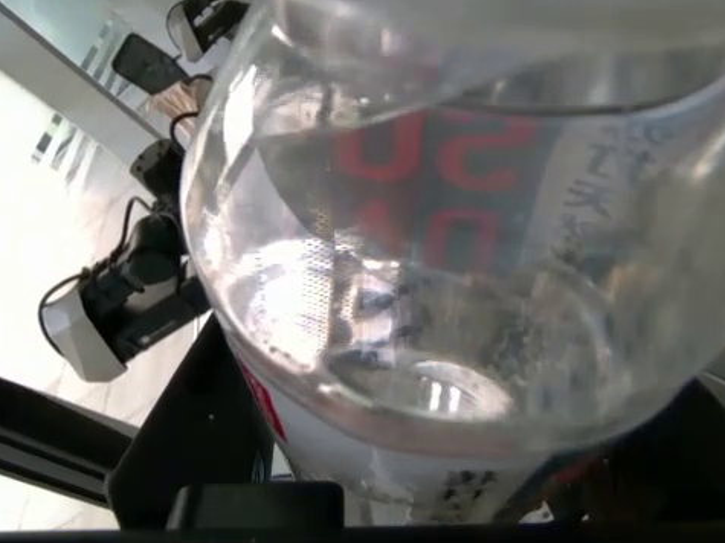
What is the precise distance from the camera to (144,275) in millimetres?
447

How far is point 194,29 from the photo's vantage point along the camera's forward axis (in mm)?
986

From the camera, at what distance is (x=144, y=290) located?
1.527 ft

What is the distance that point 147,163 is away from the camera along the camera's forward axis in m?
0.421

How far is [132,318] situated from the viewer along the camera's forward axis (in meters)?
0.470
